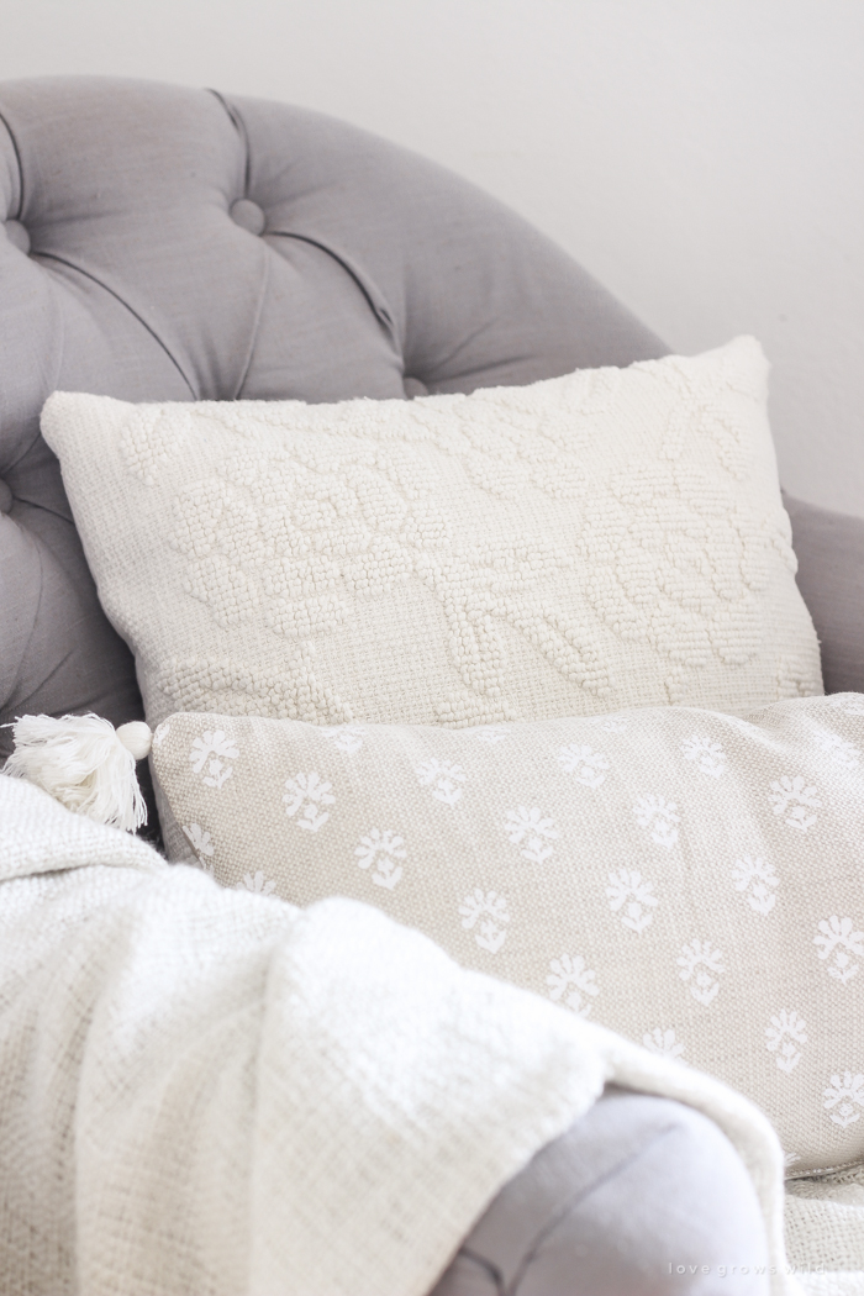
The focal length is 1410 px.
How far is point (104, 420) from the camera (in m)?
0.95
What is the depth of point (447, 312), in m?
1.19
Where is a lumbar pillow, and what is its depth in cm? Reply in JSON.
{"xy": [449, 546], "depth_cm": 92.5}
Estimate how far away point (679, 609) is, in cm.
94.8
